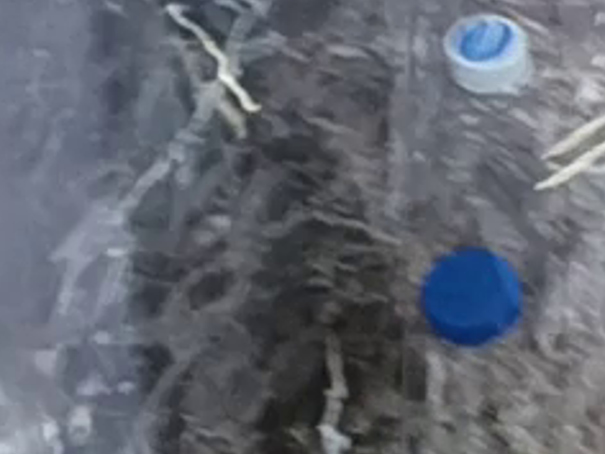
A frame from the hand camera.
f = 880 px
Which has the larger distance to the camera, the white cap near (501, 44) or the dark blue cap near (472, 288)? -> white cap
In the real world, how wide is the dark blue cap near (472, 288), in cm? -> 3.2
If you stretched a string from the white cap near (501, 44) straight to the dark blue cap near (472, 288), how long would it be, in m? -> 0.098
